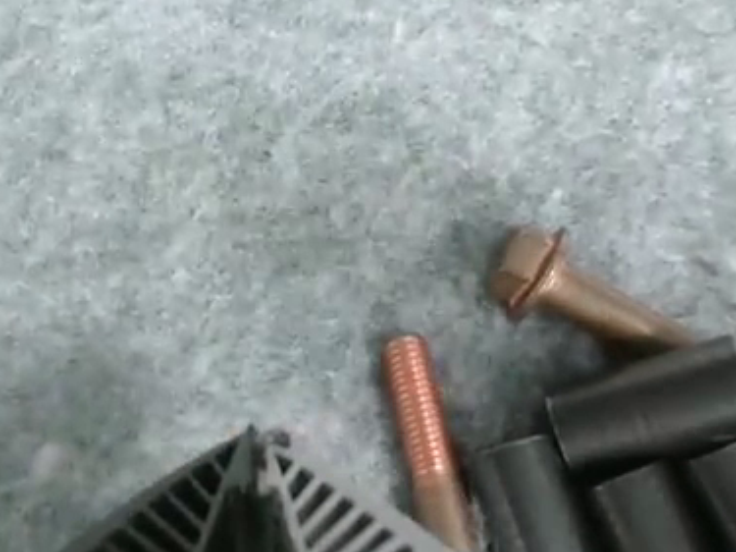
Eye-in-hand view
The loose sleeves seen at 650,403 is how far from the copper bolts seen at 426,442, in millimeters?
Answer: approximately 39 mm
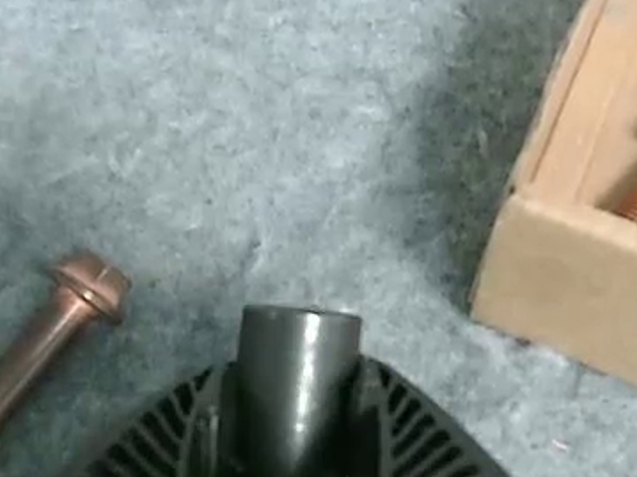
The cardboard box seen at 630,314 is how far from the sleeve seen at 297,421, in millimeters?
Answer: approximately 63 mm
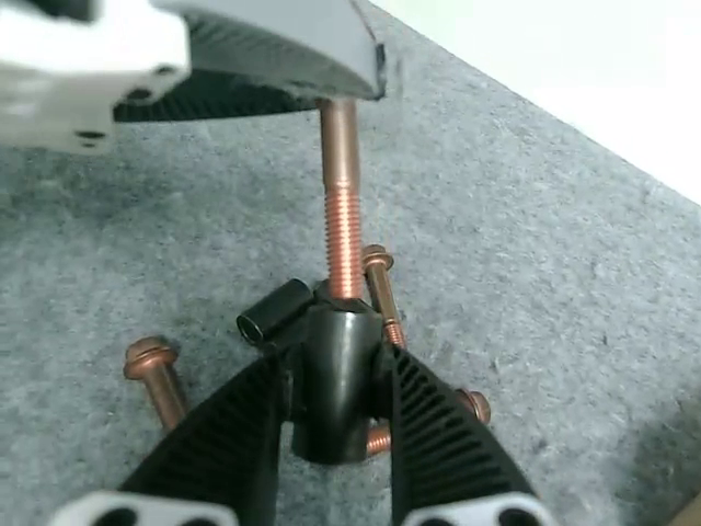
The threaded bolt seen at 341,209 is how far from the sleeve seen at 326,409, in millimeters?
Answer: approximately 48 mm
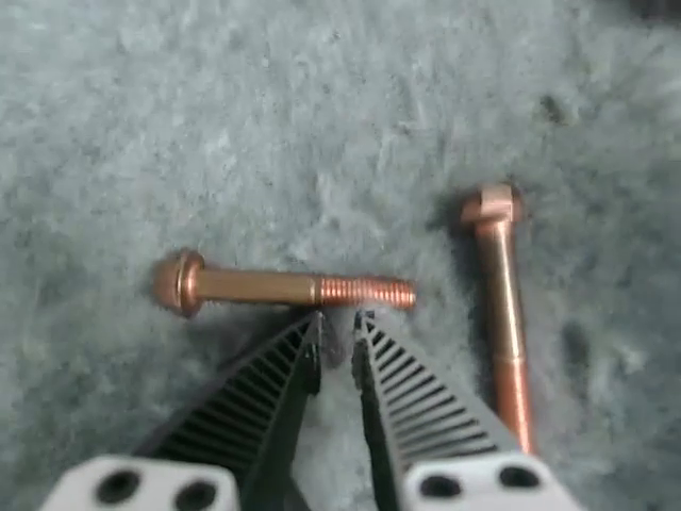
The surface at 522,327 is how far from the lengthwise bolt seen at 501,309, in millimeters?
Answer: approximately 8 mm
